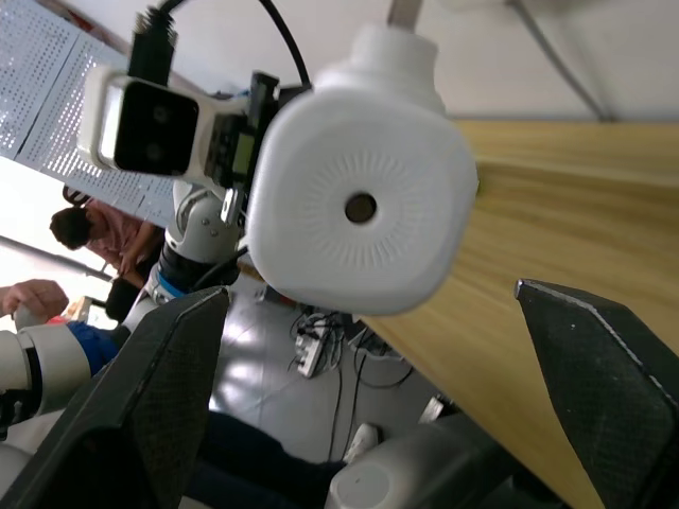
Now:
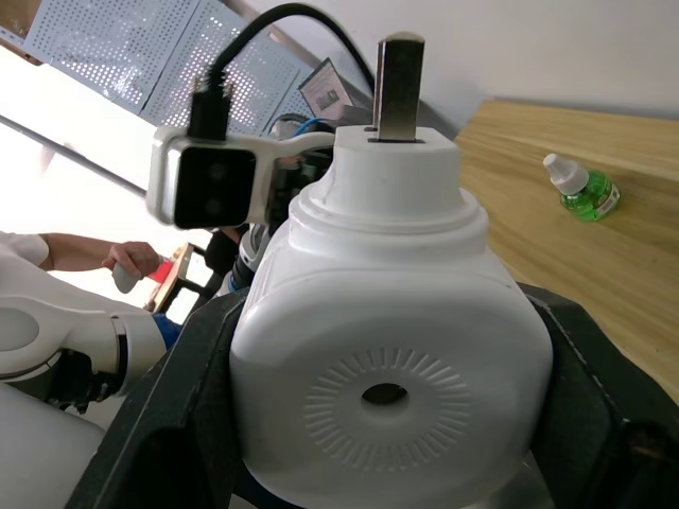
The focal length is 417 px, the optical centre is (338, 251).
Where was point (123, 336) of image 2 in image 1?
[32, 349]
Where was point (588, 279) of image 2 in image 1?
[467, 252]
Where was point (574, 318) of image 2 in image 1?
on the gripper
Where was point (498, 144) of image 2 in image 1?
hidden
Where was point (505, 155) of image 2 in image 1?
hidden
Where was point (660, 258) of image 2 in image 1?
[515, 224]
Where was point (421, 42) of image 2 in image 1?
moved
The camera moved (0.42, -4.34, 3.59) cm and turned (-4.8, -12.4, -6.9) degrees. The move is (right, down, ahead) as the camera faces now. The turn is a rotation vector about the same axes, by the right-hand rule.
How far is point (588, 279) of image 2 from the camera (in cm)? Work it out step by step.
Same point in image 1: (467, 252)
Lens distortion: small
With the camera's turn undone = (467, 252) rotated by (4.8, 12.4, 6.9) degrees = (576, 238)
Parallax in y = 238 - 279 = -41 px
Pixels from centre = 238 - 251 = -13 px
Depth = (focal length * move down - pixels from centre * move ahead) / parallax = (417 * (-4.34) - (-13) * 3.59) / (-41) = (-1809.78 - (-46.67)) / (-41) = -1763.11 / (-41) = 43.0 cm
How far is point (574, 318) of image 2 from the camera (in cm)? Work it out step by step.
Same point in image 1: it moves with the camera, so can't triangulate
Estimated depth: about 7.3 cm
